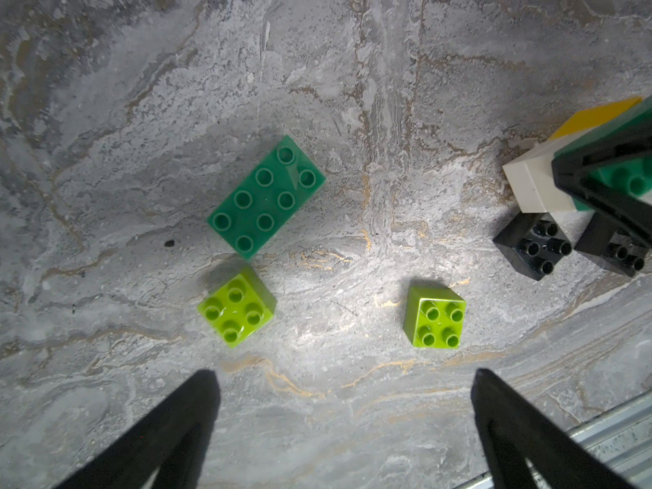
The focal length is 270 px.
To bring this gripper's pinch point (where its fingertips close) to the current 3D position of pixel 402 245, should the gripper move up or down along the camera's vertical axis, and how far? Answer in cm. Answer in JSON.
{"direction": "up", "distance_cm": 4.7}

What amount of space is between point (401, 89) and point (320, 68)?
49 millimetres

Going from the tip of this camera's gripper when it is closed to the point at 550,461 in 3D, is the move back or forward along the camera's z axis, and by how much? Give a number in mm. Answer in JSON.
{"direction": "back", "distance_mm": 36}

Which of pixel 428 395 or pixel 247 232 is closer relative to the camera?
pixel 247 232

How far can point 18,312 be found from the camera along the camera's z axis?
176 mm

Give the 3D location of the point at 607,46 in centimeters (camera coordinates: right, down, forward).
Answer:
(17.9, -11.8, 15.7)

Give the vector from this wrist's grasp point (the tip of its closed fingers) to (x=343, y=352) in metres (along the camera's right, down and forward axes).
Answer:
(0.005, 0.022, 0.094)

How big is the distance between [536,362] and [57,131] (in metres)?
0.337

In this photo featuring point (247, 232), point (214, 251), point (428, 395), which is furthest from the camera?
point (428, 395)

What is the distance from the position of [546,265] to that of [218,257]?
0.203 metres

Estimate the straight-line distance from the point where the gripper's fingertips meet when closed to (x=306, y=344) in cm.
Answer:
9.4

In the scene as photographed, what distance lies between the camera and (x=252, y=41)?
15.2 cm

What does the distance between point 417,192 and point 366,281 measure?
6.3cm

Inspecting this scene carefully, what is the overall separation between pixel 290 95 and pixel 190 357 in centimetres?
16.4

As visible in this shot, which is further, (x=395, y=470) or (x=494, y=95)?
(x=395, y=470)

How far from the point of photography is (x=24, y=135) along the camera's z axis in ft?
0.516

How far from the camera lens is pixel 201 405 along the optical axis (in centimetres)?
9.3

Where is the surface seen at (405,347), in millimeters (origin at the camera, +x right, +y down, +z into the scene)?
(56, 67, 192)

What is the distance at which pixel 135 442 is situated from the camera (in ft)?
0.232

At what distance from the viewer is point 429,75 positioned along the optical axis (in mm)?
158

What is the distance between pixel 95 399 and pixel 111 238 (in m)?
0.099

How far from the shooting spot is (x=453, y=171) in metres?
0.170

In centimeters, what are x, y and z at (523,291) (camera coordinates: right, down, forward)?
(14.2, 3.2, 18.8)

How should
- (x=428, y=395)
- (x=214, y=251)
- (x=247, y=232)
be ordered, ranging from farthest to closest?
(x=428, y=395), (x=214, y=251), (x=247, y=232)

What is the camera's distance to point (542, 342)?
19.7 centimetres

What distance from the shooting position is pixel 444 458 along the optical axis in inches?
8.33

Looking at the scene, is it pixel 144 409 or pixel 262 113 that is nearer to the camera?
pixel 262 113
